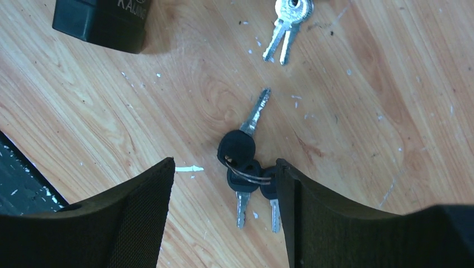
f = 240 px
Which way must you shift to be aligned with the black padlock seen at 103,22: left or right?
left
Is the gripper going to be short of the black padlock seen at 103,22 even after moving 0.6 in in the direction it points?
yes
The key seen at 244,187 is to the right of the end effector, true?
yes
